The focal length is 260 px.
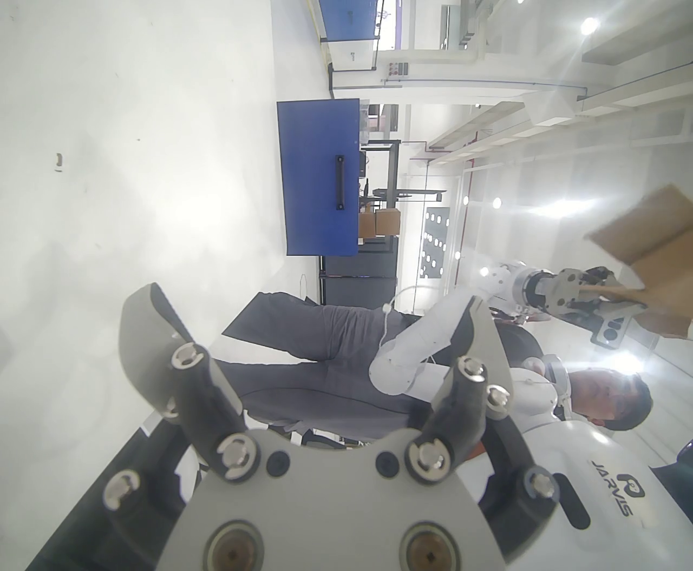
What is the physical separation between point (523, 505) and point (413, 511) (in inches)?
1.17

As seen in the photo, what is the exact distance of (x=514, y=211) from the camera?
5.33 meters

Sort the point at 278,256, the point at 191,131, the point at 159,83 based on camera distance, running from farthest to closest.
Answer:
the point at 278,256
the point at 191,131
the point at 159,83

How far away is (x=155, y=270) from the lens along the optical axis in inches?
9.17

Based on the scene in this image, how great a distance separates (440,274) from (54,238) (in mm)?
7355

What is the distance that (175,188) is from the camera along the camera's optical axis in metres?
0.26

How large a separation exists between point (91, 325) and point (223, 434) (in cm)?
17.9

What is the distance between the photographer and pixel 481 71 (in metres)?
4.57

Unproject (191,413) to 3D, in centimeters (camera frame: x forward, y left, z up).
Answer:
(6.5, 3.7, -3.3)

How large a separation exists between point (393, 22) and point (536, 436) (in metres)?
7.02

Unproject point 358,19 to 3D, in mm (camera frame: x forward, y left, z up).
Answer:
(3710, -339, 4053)

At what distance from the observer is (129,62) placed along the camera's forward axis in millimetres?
193

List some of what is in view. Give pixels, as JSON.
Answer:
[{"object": "carton", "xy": [648, 261]}]

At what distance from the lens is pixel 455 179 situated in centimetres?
674.2

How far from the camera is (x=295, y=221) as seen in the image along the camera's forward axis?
693mm

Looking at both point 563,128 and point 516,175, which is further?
point 516,175

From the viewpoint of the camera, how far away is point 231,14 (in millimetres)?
354

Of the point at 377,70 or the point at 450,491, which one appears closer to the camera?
the point at 450,491
